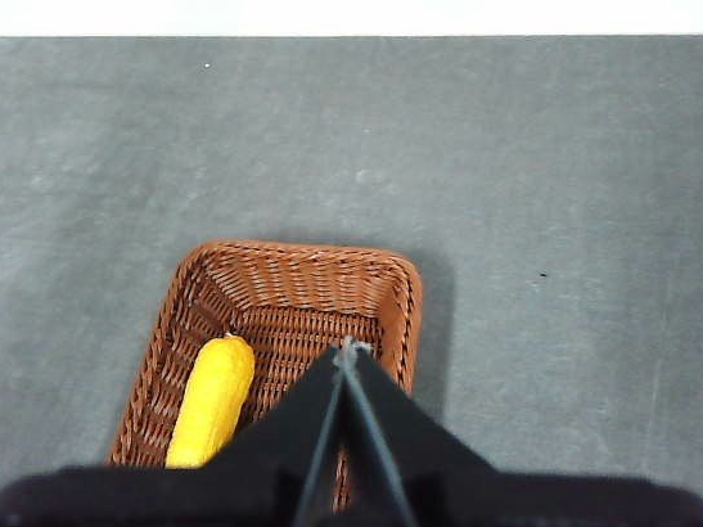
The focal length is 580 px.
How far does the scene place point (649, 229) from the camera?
0.486m

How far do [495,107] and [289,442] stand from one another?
21.32 inches

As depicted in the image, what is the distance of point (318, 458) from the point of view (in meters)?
0.086

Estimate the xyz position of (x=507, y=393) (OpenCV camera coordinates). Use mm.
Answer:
(117, 98, 440)

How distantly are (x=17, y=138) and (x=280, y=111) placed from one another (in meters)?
0.303

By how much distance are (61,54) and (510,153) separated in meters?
0.558

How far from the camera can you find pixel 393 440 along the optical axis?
87 mm

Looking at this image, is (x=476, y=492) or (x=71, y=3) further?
(x=71, y=3)

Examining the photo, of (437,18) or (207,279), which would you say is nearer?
(207,279)

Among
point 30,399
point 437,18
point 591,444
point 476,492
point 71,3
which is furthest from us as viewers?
point 71,3

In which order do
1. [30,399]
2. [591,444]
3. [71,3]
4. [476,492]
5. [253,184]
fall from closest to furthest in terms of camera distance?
1. [476,492]
2. [591,444]
3. [30,399]
4. [253,184]
5. [71,3]

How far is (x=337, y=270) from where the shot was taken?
1.472 ft

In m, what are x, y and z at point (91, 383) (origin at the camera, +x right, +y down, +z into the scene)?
(-0.218, 0.101, 0.493)

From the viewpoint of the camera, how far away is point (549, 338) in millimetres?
455

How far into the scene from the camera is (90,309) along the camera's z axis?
0.529 meters

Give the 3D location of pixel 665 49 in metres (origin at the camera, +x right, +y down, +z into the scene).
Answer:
(0.313, -0.214, 0.575)

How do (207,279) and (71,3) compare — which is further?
(71,3)

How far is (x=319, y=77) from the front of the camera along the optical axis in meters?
0.628

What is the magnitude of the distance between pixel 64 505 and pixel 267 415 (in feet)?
0.140

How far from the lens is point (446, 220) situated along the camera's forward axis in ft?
1.705

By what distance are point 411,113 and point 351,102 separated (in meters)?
0.067

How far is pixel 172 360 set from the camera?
0.436 meters

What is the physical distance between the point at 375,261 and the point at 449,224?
0.113m
